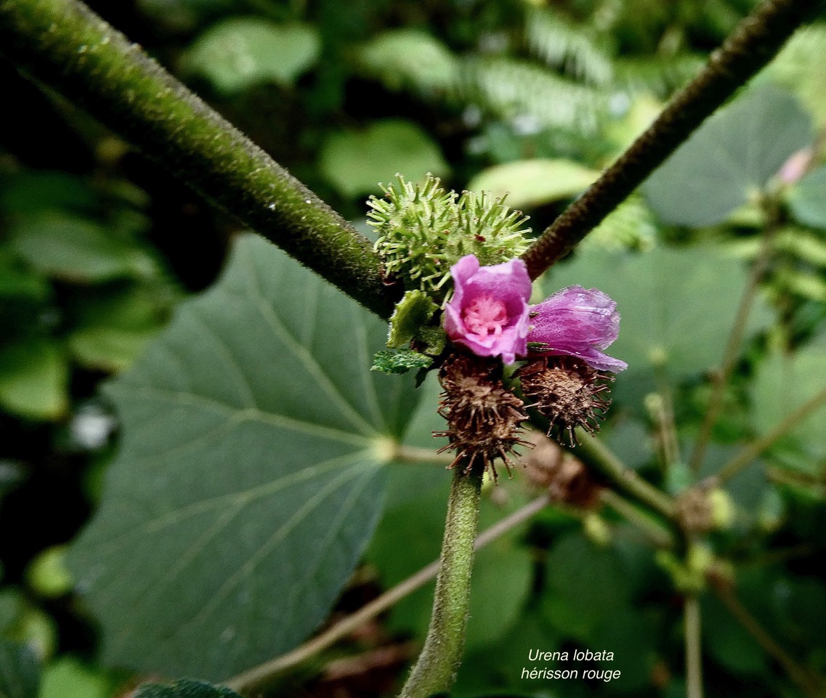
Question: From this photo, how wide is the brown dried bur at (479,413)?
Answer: About 0.8 cm.

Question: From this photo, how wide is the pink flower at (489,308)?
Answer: About 1.0 cm.

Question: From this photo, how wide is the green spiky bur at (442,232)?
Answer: About 1.2 cm.

